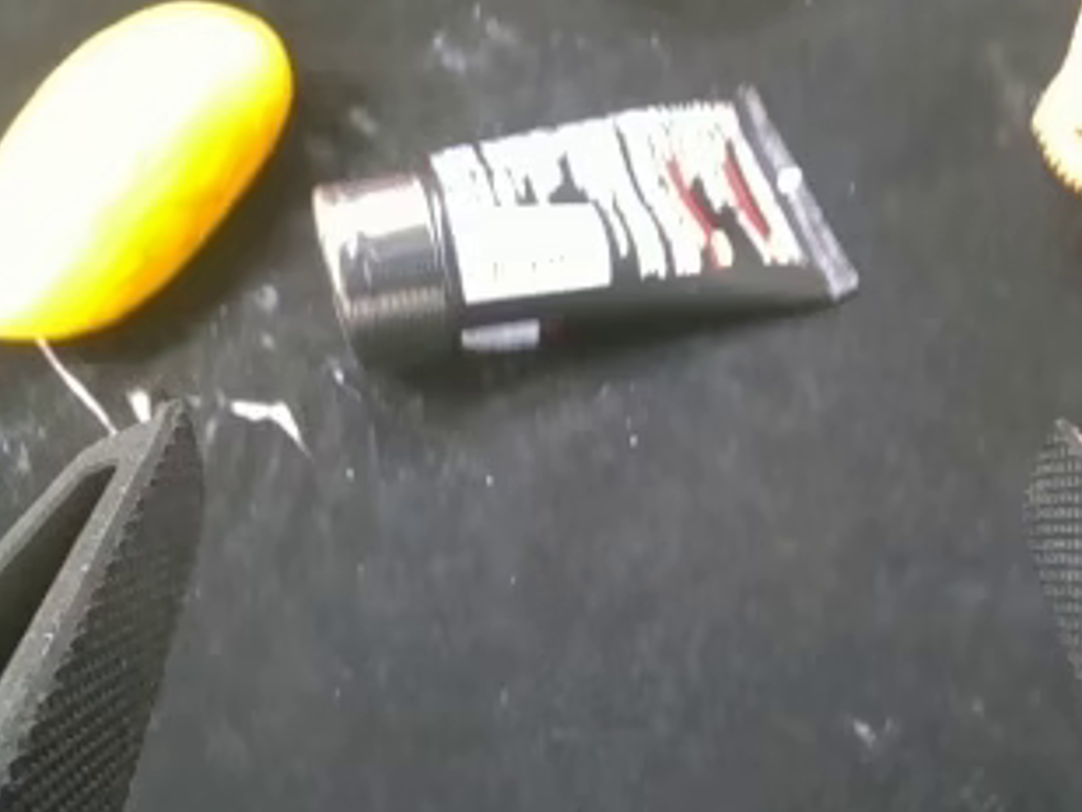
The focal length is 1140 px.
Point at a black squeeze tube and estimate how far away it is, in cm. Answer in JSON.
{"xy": [618, 218], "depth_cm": 28.4}
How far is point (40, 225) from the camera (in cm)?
30.5
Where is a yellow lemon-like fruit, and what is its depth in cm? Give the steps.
Location: (134, 148)
Endpoints: (26, 105), (198, 243)
Span in pixels = √((198 - 26)² + (243 - 105)²) = 221 px
Actual span ≈ 6.2 cm
Depth = focal length × actual span / span in pixels = 1140 × 6.2 / 221 = 32.0 cm
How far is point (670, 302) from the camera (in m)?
0.286
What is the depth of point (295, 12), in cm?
38.1
